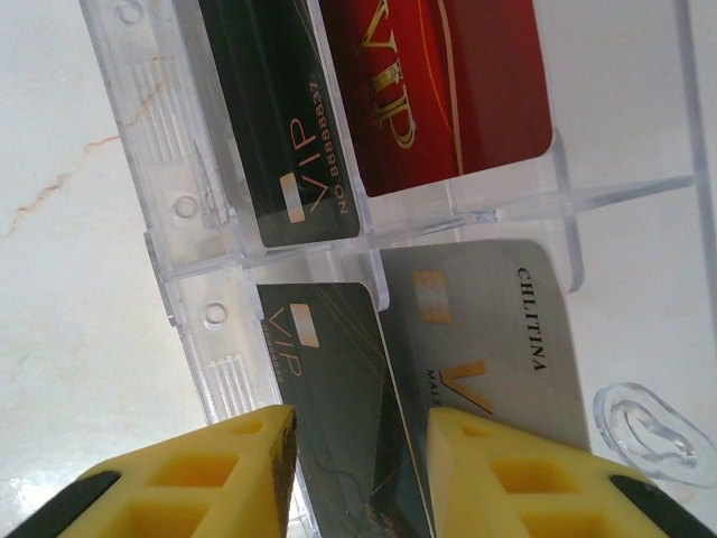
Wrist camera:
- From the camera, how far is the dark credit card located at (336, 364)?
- Around 98 mm
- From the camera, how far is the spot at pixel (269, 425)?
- Around 80 mm
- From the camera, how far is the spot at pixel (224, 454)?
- Around 71 mm
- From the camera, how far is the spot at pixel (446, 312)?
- Around 86 mm
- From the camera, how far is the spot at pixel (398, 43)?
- Around 84 mm
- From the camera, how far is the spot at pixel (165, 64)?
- Around 138 mm
